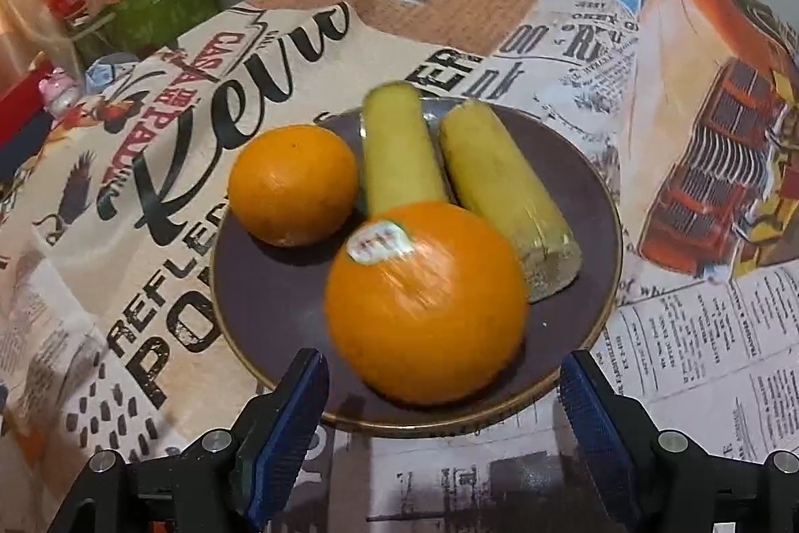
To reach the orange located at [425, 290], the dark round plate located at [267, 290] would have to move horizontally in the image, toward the right.
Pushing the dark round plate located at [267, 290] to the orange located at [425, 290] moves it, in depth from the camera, closer
